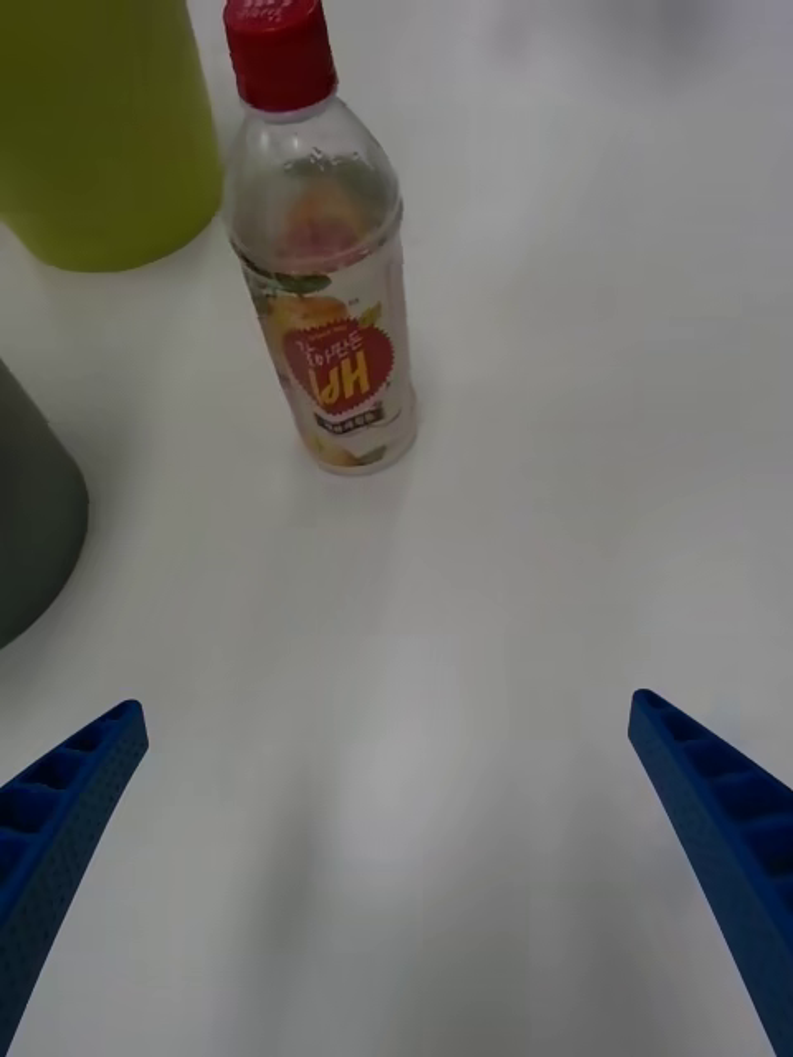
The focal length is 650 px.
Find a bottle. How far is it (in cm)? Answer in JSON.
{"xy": [313, 215], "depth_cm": 22.3}
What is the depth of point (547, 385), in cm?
37.4
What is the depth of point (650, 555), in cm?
32.4
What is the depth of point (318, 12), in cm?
18.9
